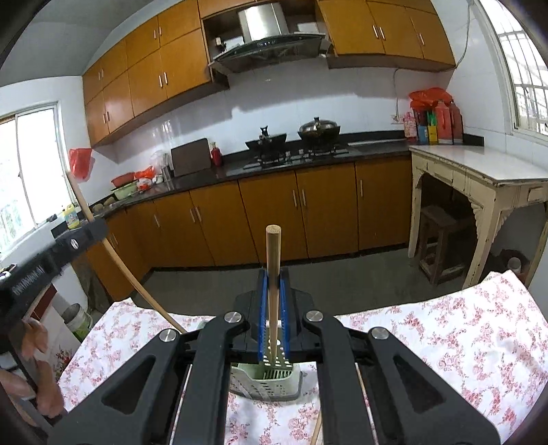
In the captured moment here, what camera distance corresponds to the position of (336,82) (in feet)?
4.777

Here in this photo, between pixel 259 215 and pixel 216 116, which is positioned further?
pixel 216 116

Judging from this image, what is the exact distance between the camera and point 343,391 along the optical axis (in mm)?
43

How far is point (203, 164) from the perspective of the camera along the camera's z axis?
1.856m

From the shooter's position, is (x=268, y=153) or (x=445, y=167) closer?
(x=445, y=167)

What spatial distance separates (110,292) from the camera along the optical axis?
4.231ft

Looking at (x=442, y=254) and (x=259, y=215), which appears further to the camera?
(x=259, y=215)

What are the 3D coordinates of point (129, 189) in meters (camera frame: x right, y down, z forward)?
(-1.521, -0.349, 1.833)

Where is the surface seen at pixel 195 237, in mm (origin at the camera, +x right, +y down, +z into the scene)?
(-620, 115, 1601)

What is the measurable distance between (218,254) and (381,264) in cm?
126.1

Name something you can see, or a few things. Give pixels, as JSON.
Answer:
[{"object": "cream side table", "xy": [479, 171]}, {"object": "floral tablecloth", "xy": [445, 335]}]

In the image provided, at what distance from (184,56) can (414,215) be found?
207.0 centimetres

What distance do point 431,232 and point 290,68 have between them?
1669mm

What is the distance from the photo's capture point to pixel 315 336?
7.2 cm

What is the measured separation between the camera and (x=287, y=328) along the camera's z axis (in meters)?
0.076

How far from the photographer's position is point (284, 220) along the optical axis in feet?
4.744

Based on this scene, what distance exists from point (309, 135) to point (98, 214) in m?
1.944

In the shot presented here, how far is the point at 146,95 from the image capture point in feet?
4.339
